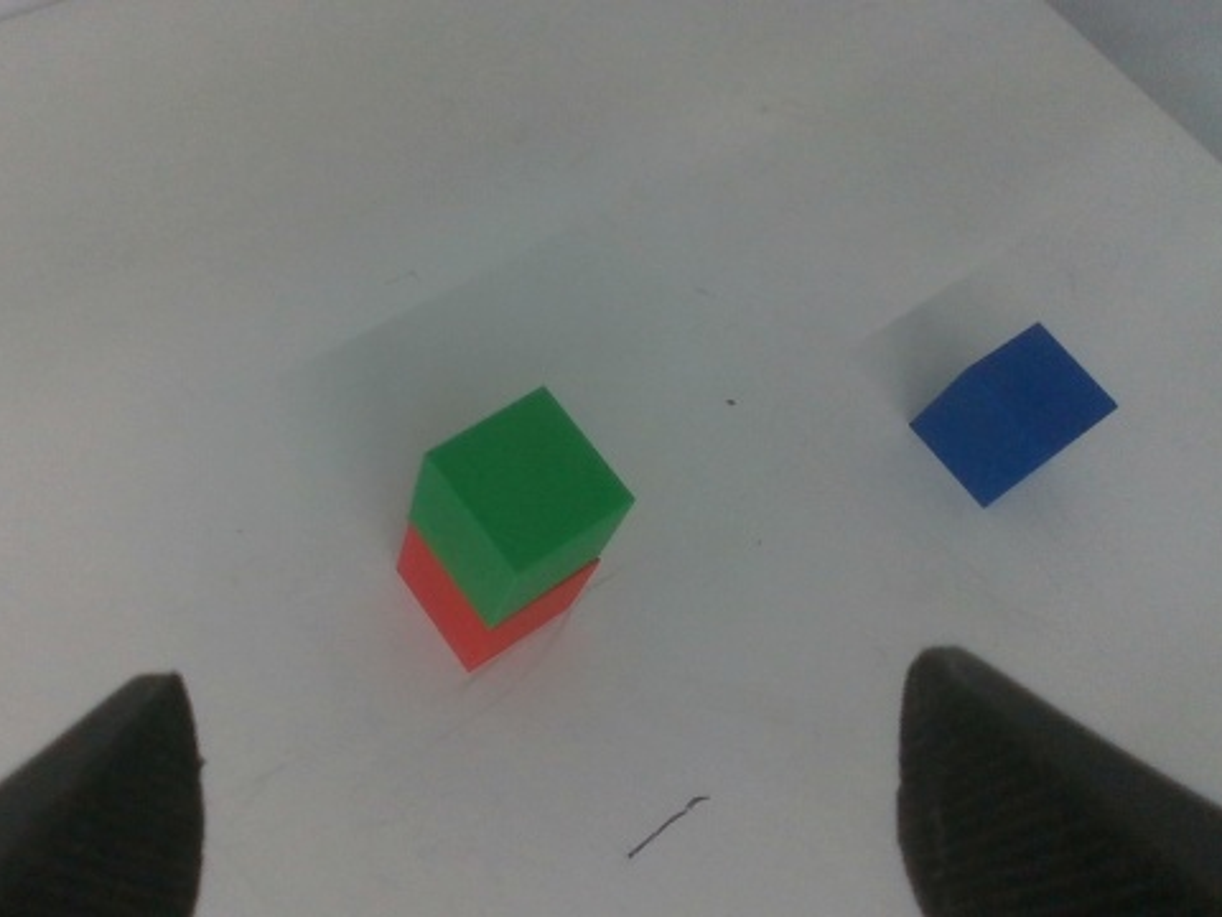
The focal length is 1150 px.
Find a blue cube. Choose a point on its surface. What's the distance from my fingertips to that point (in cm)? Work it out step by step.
Where the fingertips would meet: pixel (556, 759), depth ≈ 11.9 cm
Blue cube: pixel (1019, 406), depth ≈ 48.8 cm
Forward = object depth − fingertip depth = 48.8 − 11.9 = 36.9 cm
Right of the fingertips ≈ 20.7 cm
Down from the fingertips ≈ -5.3 cm
Distance = √(forward² + right² + down²) = √(36.9² + 20.7² + (-5.3)²) = 42.6 cm
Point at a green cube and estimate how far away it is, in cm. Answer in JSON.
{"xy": [523, 500], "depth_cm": 35.5}
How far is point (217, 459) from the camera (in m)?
0.48
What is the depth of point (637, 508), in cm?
49.7
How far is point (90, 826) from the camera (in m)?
0.09
